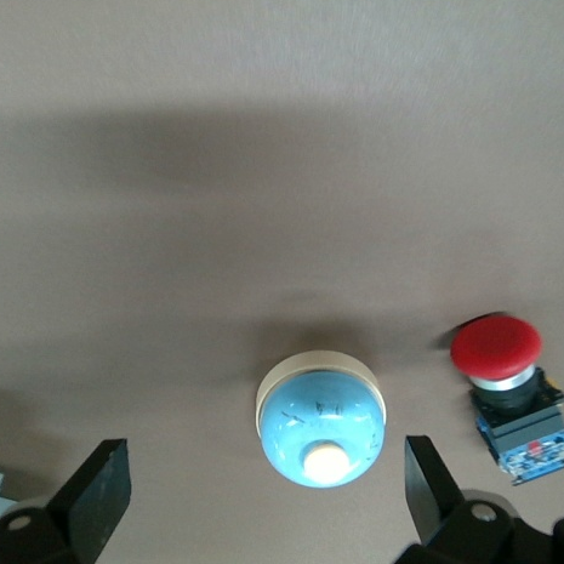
**Question:** What are the coordinates, in inches, of the bell in a camera-centered frame with axes x right, y down, z forward?
**Answer:** (0.4, 2.6, 8.0)

**Question:** Tell me the coordinates of the red push button in the camera's frame of reference, where the axes are x right, y down, z forward, in inches.
**Answer:** (3.7, 2.2, 8.1)

